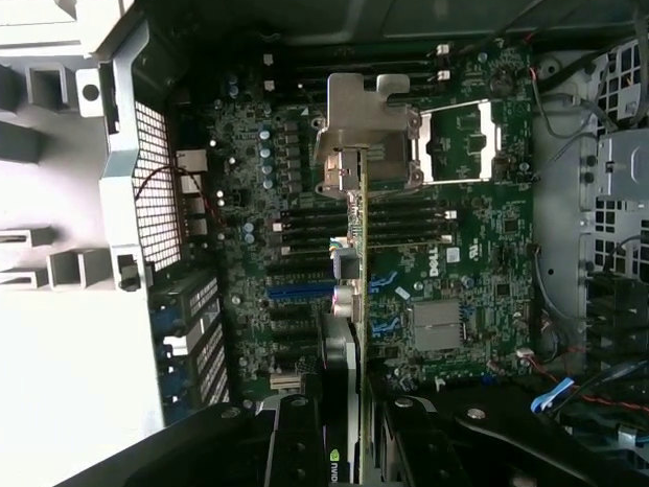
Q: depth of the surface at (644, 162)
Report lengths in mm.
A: 288 mm
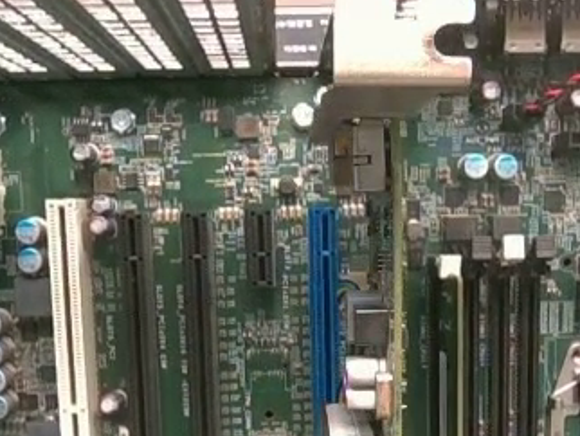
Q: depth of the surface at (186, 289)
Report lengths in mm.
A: 234 mm
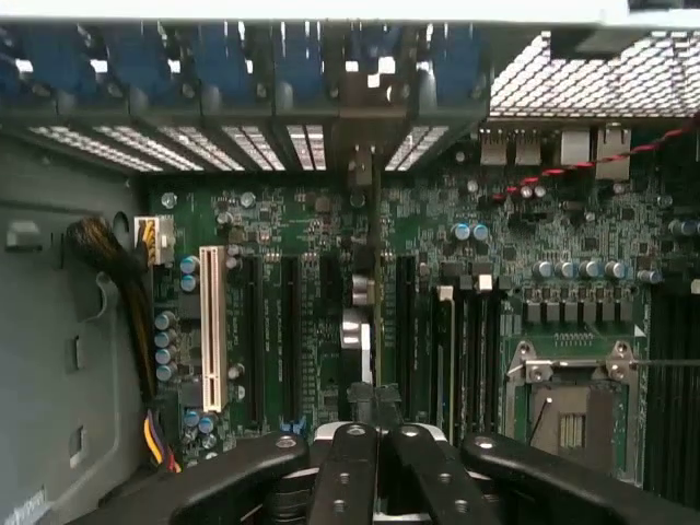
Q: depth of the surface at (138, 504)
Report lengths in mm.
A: 75 mm
